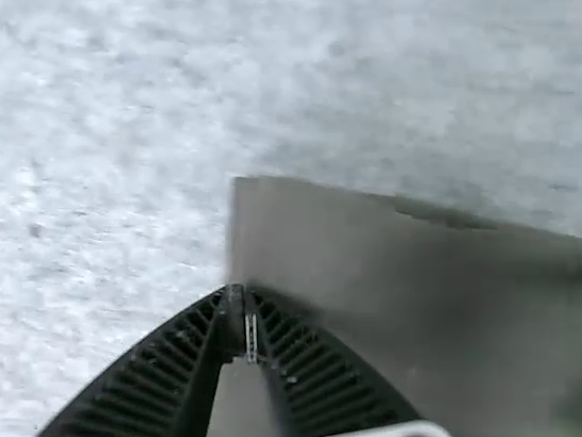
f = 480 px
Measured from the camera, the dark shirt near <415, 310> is 15.1 cm away.
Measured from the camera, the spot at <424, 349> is 15.4 cm away.
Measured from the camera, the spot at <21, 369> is 16.6 cm away.
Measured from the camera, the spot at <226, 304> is 12.2 cm away.
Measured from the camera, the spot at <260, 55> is 13.1 cm away.
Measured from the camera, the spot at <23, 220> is 14.4 cm away.
